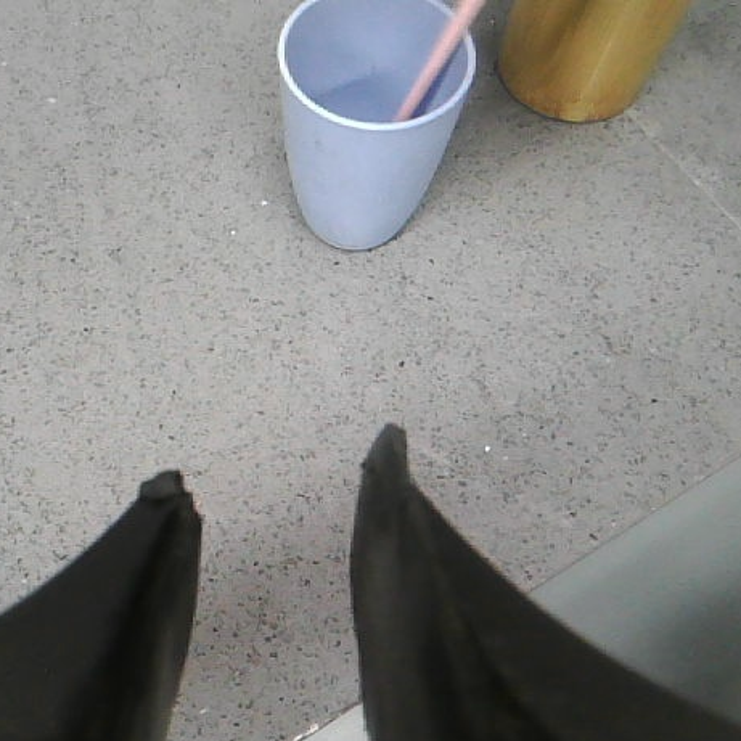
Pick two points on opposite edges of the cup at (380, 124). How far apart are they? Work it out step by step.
Physical span ≈ 6.9 cm
Opposite edges: (283, 124), (455, 124)
Apparent span = 455 - 283 = 172 px
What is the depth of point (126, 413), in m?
0.358
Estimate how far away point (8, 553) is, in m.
0.330
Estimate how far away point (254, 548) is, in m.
0.332
